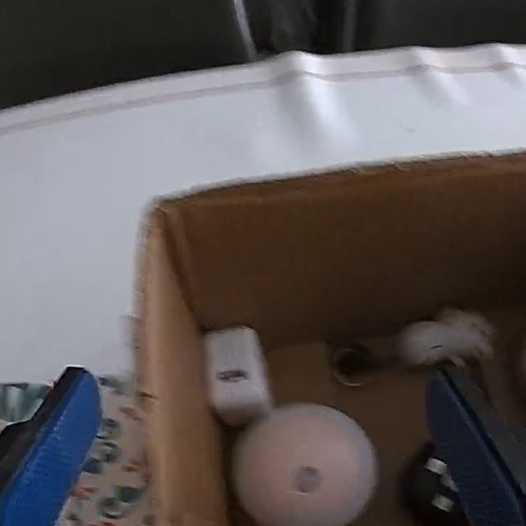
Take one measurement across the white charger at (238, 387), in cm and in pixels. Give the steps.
True size: about 5.1 cm
Edge pixels: (227, 328), (245, 422)
Apparent size = sqrt((245 - 227)^2 + (422 - 328)^2) = 96 px
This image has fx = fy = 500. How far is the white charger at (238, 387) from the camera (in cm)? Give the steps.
Distance from the camera = focal length * true size / apparent size = 500 * 5.1 / 96 = 26.6 cm
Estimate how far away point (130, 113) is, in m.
0.455
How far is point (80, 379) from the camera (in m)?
0.101
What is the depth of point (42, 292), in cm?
34.8
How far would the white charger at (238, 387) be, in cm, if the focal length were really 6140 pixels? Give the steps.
Distance from the camera = focal length * true size / apparent size = 6140 * 5.1 / 96 = 326.2 cm
